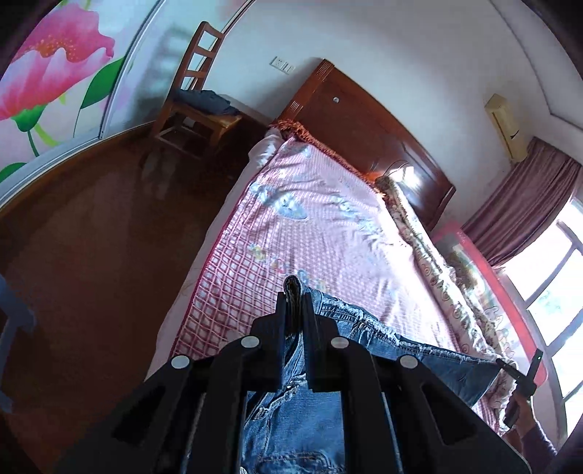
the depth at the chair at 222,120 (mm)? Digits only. 891
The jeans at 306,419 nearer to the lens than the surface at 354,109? yes
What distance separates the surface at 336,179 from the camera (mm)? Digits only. 1028
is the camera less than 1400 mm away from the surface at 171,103 yes
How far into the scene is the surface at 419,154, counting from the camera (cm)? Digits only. 161.0
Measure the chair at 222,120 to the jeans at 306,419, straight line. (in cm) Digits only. 108.9
